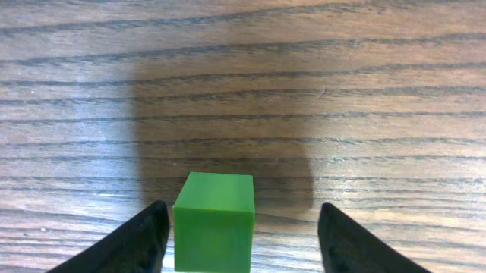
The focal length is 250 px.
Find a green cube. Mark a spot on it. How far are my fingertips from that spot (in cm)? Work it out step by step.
Where the fingertips would meet: pixel (242, 215), depth ≈ 9.9 cm
Green cube: pixel (215, 203), depth ≈ 8.1 cm
Ahead = object depth − fingertip depth = 8.1 − 9.9 = -1.8 cm
Right of the fingertips ≈ -0.9 cm
Down from the fingertips ≈ -0.9 cm
Straight-line distance = √(ahead² + right² + down²) = √((-1.8)² + (-0.9)² + (-0.9)²) = 2.2 cm
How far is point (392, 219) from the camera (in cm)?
11.1
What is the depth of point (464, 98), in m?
0.098
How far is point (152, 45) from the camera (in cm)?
9.2
